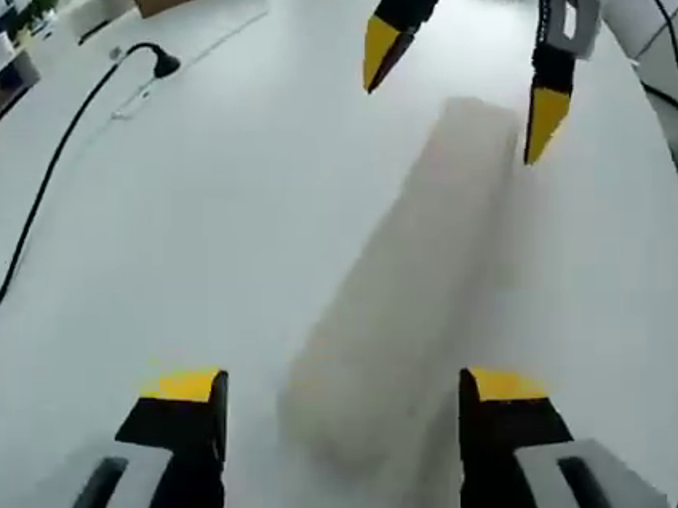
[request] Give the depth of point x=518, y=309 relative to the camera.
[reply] ~16.7 cm
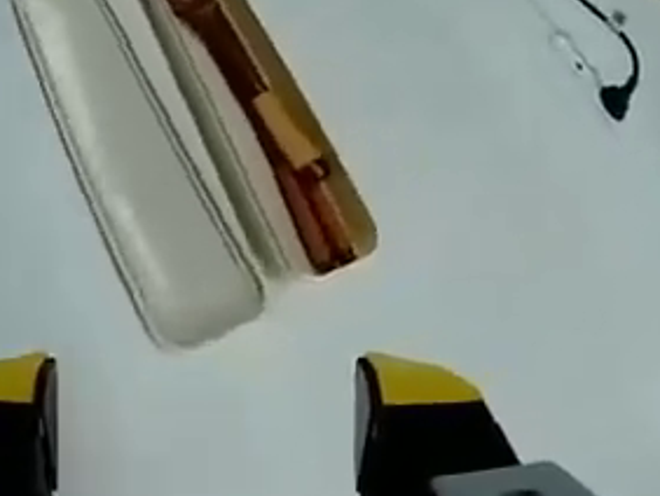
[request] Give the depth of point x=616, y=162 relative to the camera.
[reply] ~40.4 cm
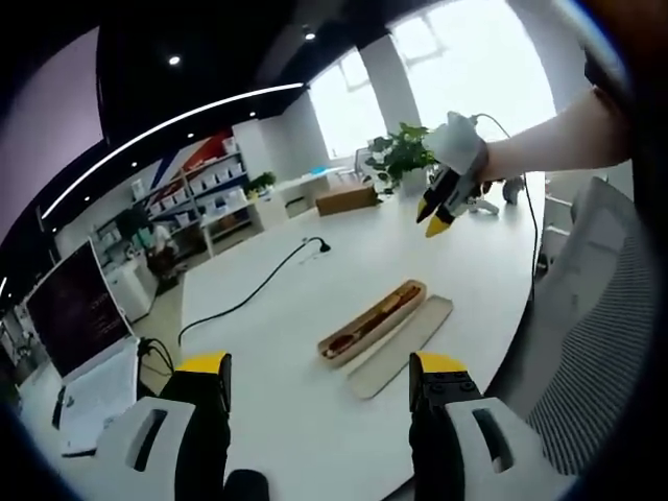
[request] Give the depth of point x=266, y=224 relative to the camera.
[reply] ~304.6 cm
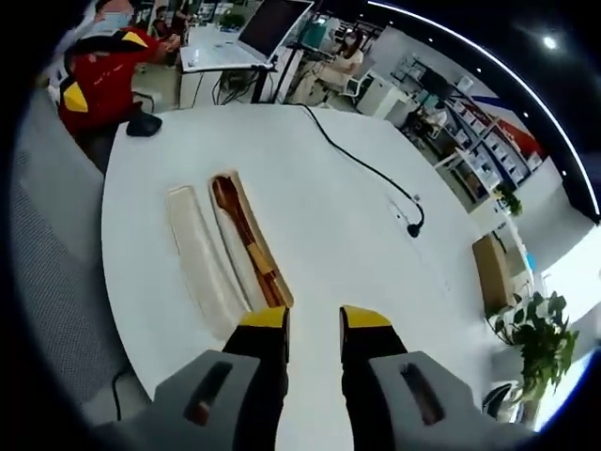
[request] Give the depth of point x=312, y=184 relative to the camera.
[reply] ~40.0 cm
